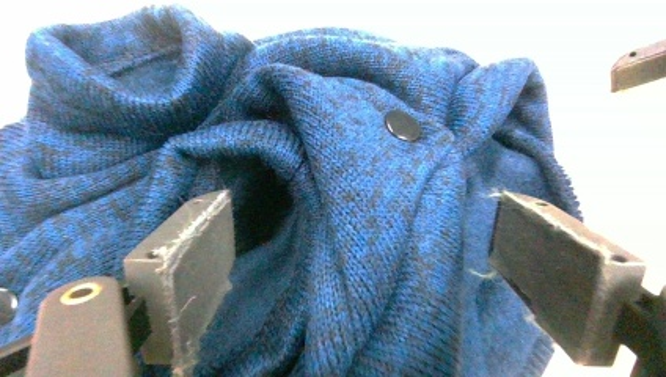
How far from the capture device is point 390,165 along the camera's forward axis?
85 mm

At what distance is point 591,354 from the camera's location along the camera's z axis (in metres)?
0.07

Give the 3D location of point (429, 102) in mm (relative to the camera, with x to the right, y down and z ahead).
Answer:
(31, -28, 111)

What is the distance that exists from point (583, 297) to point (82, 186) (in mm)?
136

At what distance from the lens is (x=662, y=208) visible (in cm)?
17.6

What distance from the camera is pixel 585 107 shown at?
0.20m

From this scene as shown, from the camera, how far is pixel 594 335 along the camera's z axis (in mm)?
65

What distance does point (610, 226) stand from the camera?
0.550 feet

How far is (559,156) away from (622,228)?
46 mm

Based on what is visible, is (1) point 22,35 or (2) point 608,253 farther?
(1) point 22,35

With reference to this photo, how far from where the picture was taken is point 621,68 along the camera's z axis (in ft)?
0.63

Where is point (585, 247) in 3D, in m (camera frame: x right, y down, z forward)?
(0.050, 0.012, 0.067)

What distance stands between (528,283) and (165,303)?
82 mm

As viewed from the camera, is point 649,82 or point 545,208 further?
point 649,82

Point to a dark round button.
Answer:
(402,124)

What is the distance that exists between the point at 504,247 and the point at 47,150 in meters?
0.14

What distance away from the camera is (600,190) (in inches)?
6.92
